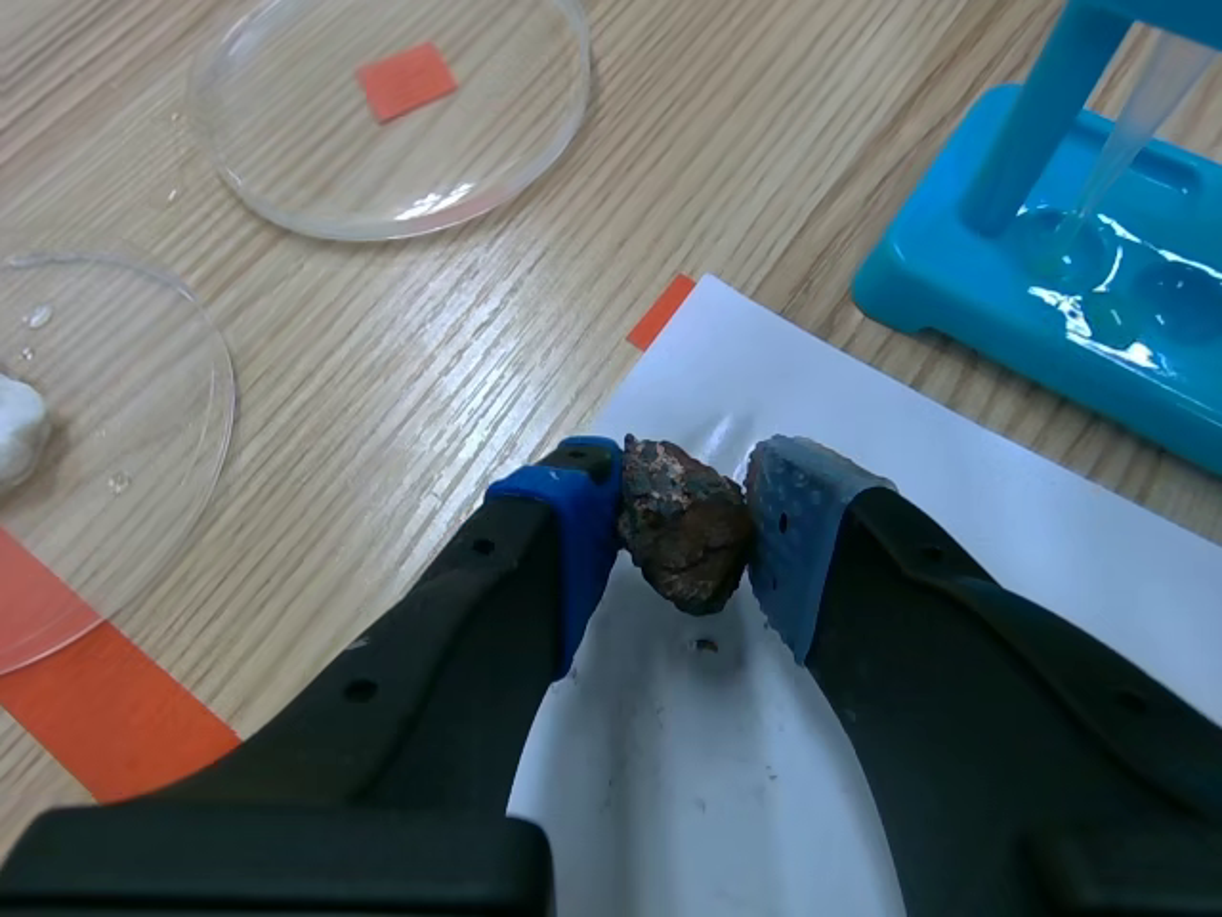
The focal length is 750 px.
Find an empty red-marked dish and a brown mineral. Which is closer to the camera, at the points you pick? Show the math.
Empty red-marked dish: pixel (287, 161), depth ≈ 16.8 cm
Brown mineral: pixel (684, 541), depth ≈ 12.6 cm
Depths: 12.6 < 16.8
Answer: brown mineral
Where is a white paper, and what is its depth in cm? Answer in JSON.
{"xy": [995, 533], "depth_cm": 12.6}
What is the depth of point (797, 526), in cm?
11.8
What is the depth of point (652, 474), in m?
0.13
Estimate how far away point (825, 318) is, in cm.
14.5
